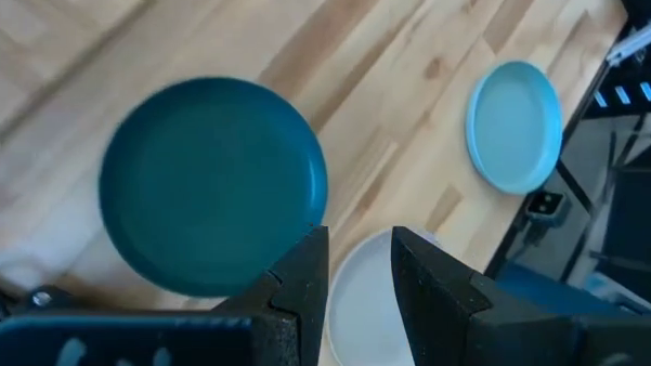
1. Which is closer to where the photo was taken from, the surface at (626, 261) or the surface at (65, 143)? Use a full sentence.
Of the surface at (626, 261) and the surface at (65, 143), the one in front from the camera's view is the surface at (65, 143).
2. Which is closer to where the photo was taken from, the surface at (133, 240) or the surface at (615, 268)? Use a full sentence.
Of the surface at (133, 240) and the surface at (615, 268), the one in front from the camera's view is the surface at (133, 240).
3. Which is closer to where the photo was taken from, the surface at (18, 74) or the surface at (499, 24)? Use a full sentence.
Of the surface at (18, 74) and the surface at (499, 24), the one in front from the camera's view is the surface at (18, 74).
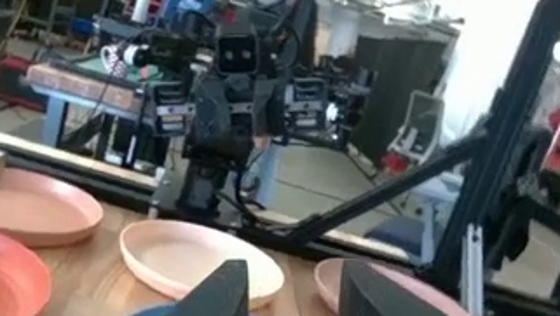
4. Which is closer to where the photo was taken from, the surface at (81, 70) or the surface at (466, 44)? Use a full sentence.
Of the surface at (81, 70) and the surface at (466, 44), the one in front from the camera's view is the surface at (81, 70).
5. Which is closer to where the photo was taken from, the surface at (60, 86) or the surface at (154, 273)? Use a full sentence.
Of the surface at (60, 86) and the surface at (154, 273), the one in front from the camera's view is the surface at (154, 273).
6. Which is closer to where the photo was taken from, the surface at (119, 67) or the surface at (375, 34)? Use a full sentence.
Of the surface at (119, 67) and the surface at (375, 34), the one in front from the camera's view is the surface at (119, 67).
